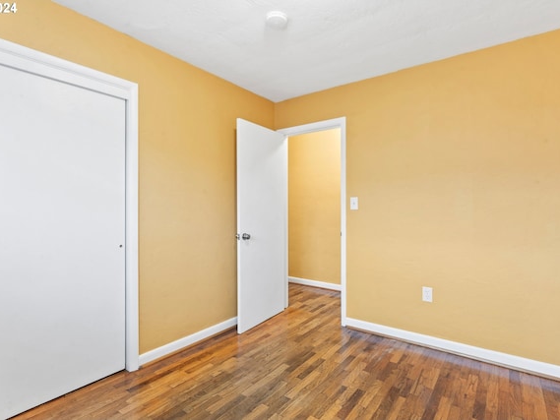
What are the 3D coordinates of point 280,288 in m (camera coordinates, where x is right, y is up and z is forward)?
(0.00, -0.92, 3.38)

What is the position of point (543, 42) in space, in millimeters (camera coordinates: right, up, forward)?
(1928, 1223, 2060)

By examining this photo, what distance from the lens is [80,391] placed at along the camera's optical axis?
194 centimetres

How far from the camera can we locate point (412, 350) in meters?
2.47

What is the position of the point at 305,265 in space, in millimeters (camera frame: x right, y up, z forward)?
(407, -871, 4553)

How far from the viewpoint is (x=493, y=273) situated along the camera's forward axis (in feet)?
7.39

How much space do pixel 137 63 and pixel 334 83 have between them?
5.96 ft

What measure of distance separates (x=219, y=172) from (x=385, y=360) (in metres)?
2.22

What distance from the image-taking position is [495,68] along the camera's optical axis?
2235mm

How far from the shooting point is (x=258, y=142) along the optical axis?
3087mm

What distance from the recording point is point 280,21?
1.93 m

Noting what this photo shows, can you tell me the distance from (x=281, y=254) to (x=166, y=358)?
1571mm

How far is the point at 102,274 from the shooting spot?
6.79ft

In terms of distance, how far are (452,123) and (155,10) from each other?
7.87 feet

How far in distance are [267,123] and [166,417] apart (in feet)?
9.65

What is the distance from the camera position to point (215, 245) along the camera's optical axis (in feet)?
9.28

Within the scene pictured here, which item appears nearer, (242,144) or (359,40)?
(359,40)

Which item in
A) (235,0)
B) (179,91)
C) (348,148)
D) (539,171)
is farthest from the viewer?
(348,148)

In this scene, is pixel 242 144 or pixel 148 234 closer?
pixel 148 234

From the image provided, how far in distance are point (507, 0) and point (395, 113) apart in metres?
1.09

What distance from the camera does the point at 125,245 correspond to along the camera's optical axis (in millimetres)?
2187

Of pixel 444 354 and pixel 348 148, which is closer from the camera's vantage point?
pixel 444 354

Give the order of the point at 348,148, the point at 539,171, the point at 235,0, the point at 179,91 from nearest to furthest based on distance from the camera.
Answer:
the point at 235,0, the point at 539,171, the point at 179,91, the point at 348,148
